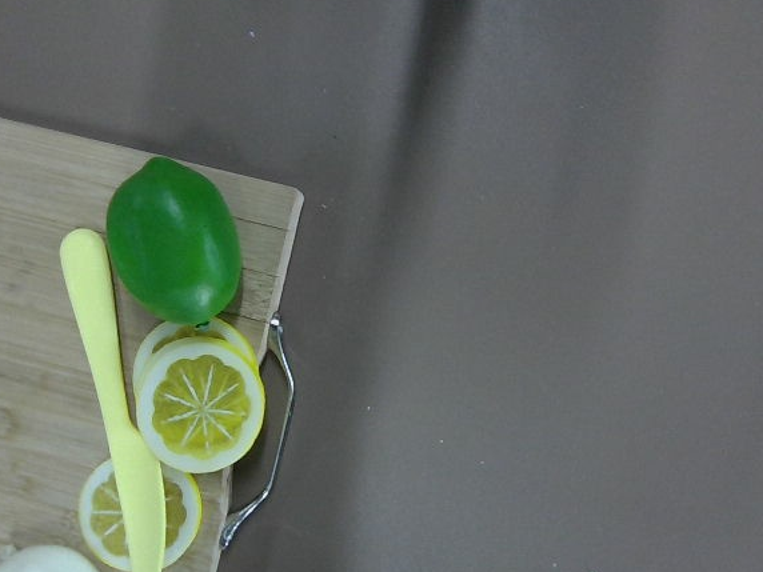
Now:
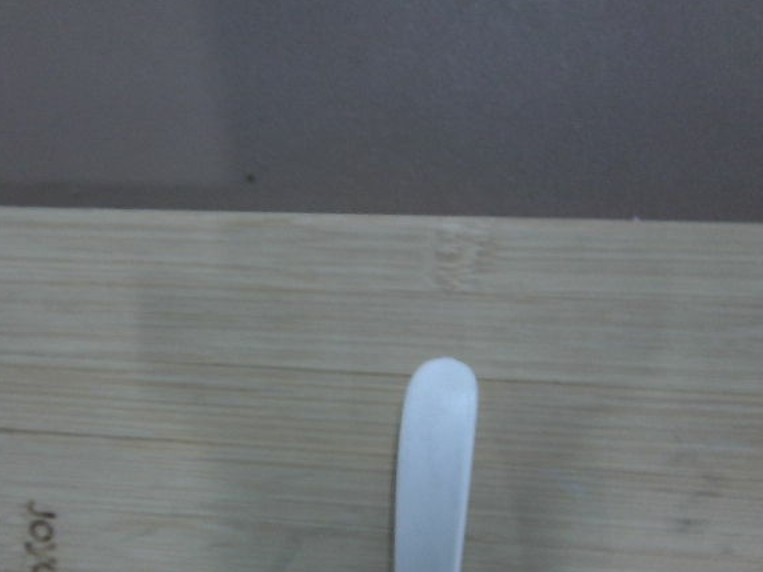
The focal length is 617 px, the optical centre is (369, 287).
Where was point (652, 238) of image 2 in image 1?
[19, 130]
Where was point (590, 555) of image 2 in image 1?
out of view
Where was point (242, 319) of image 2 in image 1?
out of view
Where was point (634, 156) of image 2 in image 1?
[45, 95]
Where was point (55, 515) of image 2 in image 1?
out of view
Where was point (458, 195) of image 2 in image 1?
out of view
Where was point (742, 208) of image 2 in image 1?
[94, 134]
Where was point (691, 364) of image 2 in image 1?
[26, 199]
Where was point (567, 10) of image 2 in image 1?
[26, 13]
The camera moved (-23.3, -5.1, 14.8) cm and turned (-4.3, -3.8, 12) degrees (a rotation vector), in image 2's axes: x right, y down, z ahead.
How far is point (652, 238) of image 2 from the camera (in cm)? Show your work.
In image 1: (19, 130)
Lens distortion: small
Corrected for the turn = (19, 130) rotated by (4.3, 3.8, -12) degrees = (37, 158)
Shift in x = 37 - 652 = -615 px
Pixels from centre = 37 - 369 = -332 px
Depth = (focal length × move right - pixels from centre × move ahead) / shift = (617 × (-23.3) - (-332) × 14.8) / (-615) = (-14376.1 - (-4913.6)) / (-615) = -9462.5 / (-615) = 15.4 cm
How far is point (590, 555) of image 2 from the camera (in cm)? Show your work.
In image 1: out of view, so can't triangulate
Depth by eye ≈ 16.4 cm
